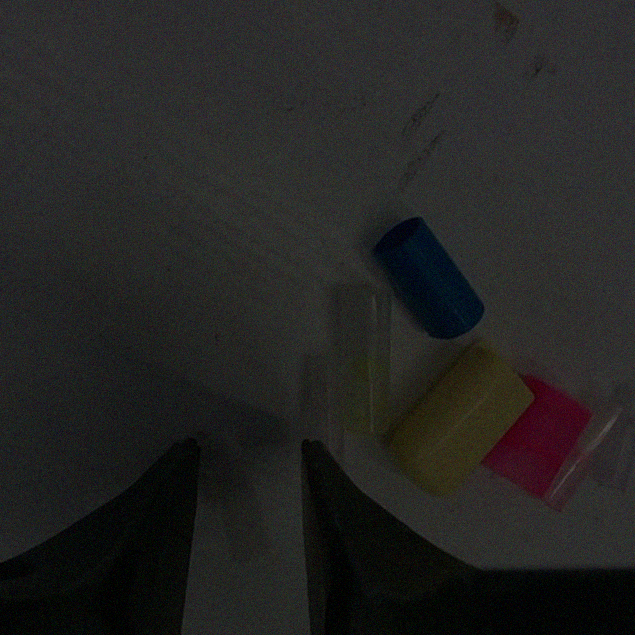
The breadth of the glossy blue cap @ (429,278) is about 0.016 m.
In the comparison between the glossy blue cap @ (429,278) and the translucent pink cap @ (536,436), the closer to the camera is the glossy blue cap.
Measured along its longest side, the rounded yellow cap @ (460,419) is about 0.040 m.
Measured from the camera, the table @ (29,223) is 0.126 m away.
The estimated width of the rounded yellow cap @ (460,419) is 0.023 m.
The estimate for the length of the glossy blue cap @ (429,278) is 0.033 m.
